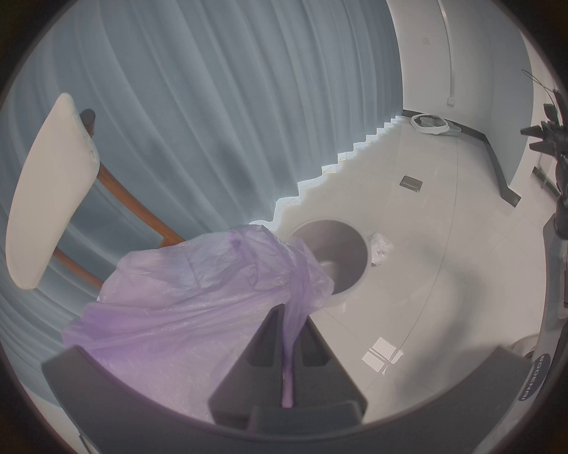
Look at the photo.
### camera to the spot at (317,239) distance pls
48.2 cm

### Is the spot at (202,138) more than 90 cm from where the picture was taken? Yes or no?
No

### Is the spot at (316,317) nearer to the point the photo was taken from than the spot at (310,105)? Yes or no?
Yes

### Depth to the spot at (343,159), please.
100.9 cm

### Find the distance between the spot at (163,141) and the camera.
32.7 cm

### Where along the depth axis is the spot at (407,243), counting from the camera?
51.7 cm

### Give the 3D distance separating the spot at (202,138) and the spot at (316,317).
75.5 cm

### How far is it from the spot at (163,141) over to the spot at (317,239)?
55.4 cm

